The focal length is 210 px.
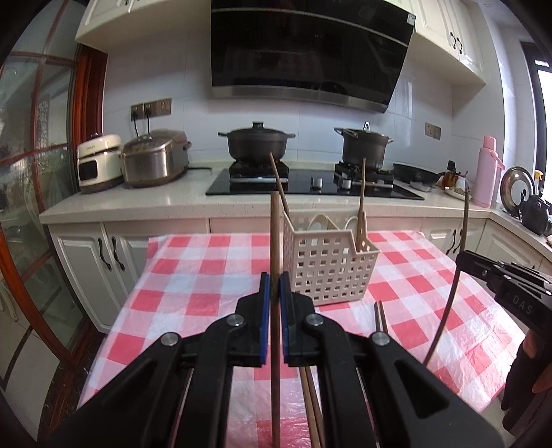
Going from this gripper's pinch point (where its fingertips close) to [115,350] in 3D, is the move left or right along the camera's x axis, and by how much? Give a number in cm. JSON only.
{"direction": "left", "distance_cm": 24.6}

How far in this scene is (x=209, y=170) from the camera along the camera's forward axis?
3.206 ft

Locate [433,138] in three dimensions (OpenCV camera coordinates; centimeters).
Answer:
(112.3, -62.7, 110.9)

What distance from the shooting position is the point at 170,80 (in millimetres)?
835

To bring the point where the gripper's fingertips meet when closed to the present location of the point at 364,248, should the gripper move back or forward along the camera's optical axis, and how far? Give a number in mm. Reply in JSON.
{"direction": "forward", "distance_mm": 218}

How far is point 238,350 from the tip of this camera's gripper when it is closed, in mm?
67

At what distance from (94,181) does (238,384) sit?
0.936m

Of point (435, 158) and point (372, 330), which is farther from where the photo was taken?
point (435, 158)

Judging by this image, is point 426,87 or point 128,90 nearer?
point 128,90

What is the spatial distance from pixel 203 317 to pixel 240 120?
972 mm

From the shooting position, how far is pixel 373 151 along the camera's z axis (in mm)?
760

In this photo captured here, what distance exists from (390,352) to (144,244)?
2.296 ft

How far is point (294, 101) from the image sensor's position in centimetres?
97.5

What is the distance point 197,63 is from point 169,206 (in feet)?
2.822

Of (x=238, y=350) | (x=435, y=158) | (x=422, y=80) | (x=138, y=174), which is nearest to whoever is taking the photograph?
(x=238, y=350)

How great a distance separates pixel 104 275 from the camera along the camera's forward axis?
614 mm

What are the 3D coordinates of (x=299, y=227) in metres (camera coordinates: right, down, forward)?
(0.041, 0.002, 0.361)

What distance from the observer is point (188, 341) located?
6.8 cm

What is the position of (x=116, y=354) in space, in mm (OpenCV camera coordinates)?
(-240, 193, 209)

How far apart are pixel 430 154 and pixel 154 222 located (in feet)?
5.411

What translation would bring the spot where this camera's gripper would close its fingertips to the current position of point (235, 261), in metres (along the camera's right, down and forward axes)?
(-0.089, 0.043, 0.338)

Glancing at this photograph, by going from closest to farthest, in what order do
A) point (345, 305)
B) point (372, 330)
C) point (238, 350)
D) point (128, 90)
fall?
point (238, 350) → point (372, 330) → point (345, 305) → point (128, 90)

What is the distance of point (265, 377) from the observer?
22.4 centimetres

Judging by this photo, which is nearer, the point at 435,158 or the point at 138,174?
the point at 138,174

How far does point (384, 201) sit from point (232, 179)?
524 mm

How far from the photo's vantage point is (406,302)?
1.117ft

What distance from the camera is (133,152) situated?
0.628m
